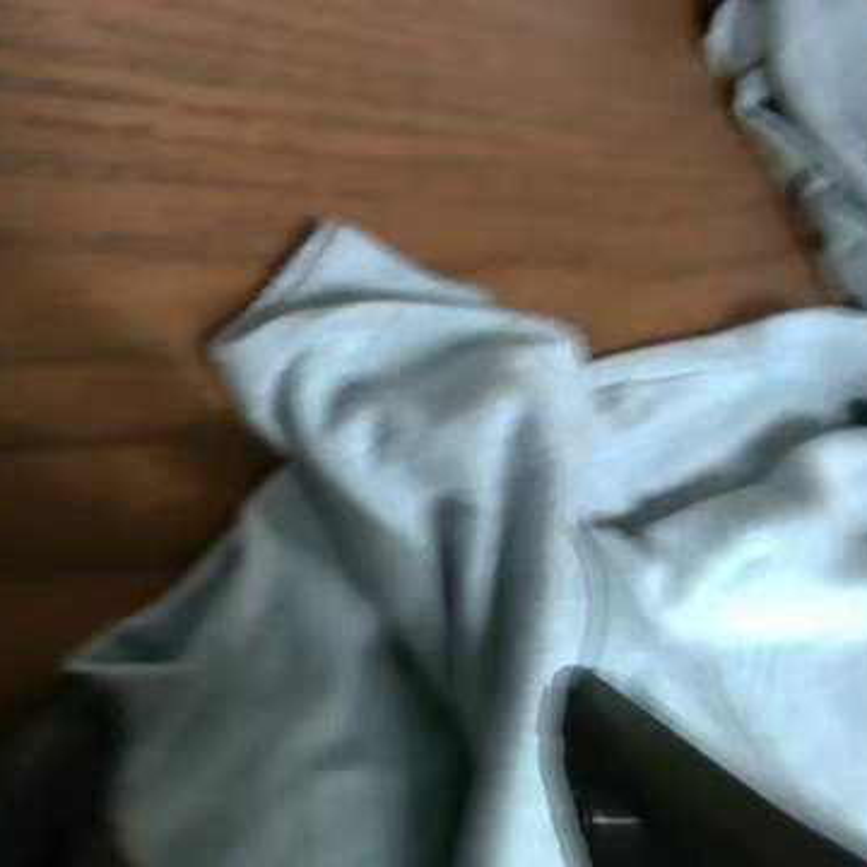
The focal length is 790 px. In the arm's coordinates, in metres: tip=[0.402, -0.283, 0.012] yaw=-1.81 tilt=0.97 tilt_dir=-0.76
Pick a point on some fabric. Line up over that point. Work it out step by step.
Fabric: pixel (738, 516)
Spot straight below the gripper: (227, 709)
Gap right in the image ≈ 0.127 m
Gap up in the image ≈ 0.044 m
Image right, in the arm's axes = (cos(yaw), sin(yaw)) = (cos(-1.81), sin(-1.81)) = (-0.237, -0.972)
Image up, in the arm's axes = (-sin(yaw), cos(yaw)) = (0.972, -0.237)
Move = gap right * image right + gap up * image up = 0.127 * (-0.237, -0.972) + 0.044 * (0.972, -0.237) = (0.013, -0.134) m
New position = tip + move = (0.402, -0.283) + (0.013, -0.134) = (0.415, -0.417) m
Distance to move = sqrt(0.013^2 + (-0.134)^2) = 0.135 m
Already lined up (within 0.02 m)? 0.135 >= 0.02, so no
